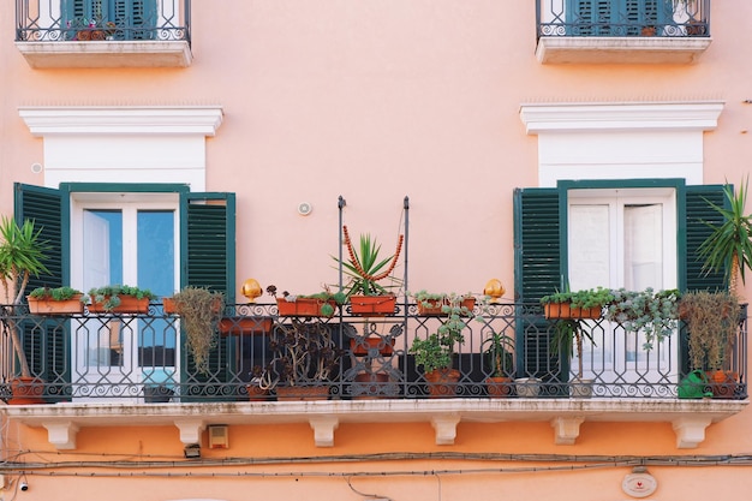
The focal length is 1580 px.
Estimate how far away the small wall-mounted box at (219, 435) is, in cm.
1275.8
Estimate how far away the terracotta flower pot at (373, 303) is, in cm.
1239.8
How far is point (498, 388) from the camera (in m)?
12.547
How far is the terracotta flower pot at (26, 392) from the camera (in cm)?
1246.1
